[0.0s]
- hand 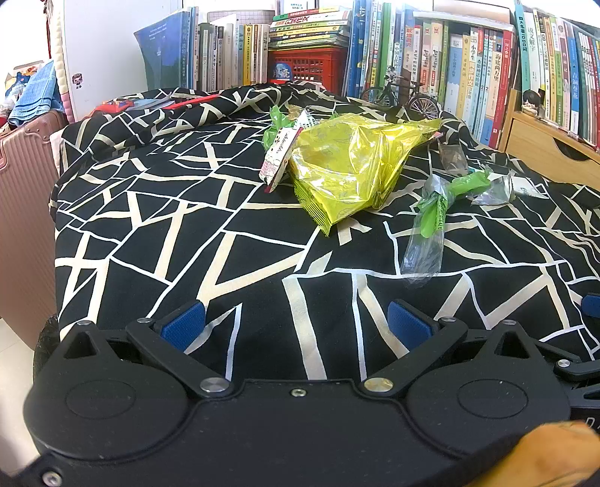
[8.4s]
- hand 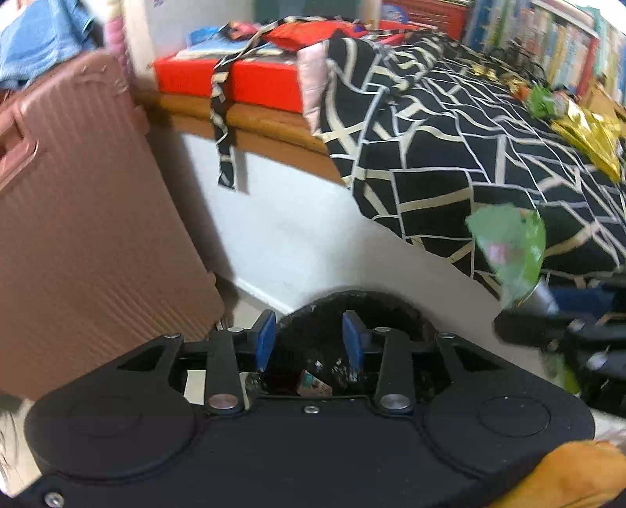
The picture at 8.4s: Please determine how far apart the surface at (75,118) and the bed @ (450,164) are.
40.8 centimetres
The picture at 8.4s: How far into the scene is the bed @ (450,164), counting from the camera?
22.7 centimetres
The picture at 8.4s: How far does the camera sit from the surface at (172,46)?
34.2 centimetres
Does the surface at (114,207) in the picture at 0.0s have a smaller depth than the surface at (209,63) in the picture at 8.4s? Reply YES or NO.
YES
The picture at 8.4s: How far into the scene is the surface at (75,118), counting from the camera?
23.5 centimetres
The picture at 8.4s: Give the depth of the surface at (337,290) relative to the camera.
54.5 centimetres
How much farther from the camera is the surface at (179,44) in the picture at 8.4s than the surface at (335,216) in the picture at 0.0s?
15.3 centimetres
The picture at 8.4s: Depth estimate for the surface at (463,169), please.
22.5 centimetres
